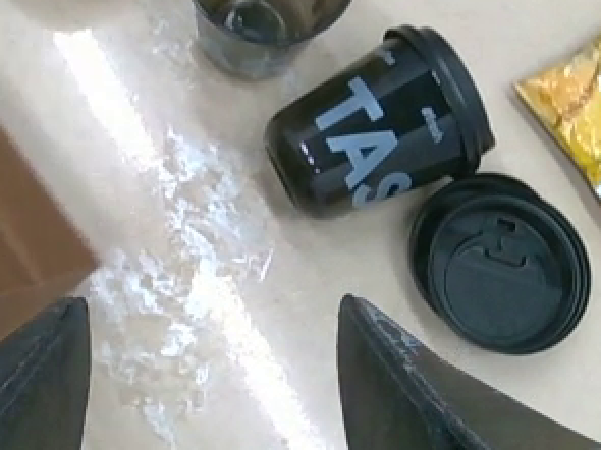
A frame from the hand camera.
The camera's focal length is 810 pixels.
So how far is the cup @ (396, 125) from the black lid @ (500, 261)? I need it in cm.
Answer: My estimate is 11.0 centimetres.
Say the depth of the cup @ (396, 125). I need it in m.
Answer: 0.402 metres or so.
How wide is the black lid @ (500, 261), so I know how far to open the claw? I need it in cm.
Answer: Roughly 10.4 centimetres.
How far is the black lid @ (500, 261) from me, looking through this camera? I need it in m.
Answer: The black lid @ (500, 261) sits about 0.449 metres away.
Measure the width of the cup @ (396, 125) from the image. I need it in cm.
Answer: roughly 7.1 centimetres
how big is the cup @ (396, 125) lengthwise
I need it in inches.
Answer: 4.3 inches, roughly.
